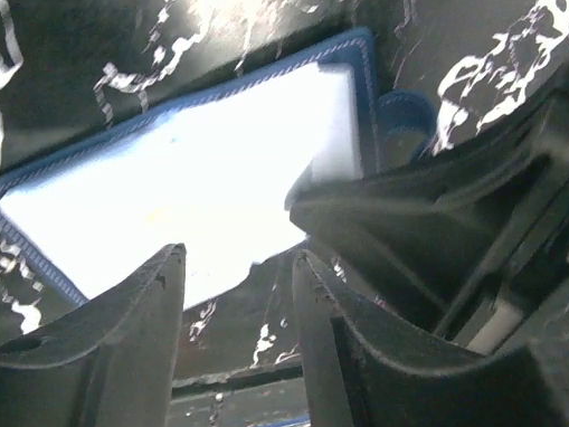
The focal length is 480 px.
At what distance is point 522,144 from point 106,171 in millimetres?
142

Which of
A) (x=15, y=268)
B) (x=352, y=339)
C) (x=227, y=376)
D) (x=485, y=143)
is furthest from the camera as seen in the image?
(x=227, y=376)

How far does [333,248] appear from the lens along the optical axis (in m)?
0.212

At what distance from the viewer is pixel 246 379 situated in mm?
334

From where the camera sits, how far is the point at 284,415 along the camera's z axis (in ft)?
1.281

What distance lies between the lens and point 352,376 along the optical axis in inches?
2.77

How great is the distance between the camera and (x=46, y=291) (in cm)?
21.6

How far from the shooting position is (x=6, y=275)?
20.2 centimetres

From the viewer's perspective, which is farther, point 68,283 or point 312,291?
point 68,283

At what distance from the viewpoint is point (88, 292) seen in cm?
22.4

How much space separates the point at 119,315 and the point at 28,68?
105mm

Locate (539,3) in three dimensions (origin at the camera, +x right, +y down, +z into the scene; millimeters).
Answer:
(105, -87, 206)

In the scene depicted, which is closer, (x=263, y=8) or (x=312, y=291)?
(x=312, y=291)

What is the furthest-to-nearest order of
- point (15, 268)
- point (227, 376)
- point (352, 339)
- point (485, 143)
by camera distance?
point (227, 376), point (15, 268), point (485, 143), point (352, 339)

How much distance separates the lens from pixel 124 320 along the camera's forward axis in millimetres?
86

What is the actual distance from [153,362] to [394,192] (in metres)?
0.108

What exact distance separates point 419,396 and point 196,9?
0.145 meters

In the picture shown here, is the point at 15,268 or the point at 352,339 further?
the point at 15,268

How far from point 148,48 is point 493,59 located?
0.490 ft

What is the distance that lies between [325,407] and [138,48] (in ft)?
0.418

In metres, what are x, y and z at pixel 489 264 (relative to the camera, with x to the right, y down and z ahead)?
(0.061, 0.015, 0.150)

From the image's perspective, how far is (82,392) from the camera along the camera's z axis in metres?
0.054

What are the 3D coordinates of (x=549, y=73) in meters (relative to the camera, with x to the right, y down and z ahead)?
(0.124, -0.066, 0.234)
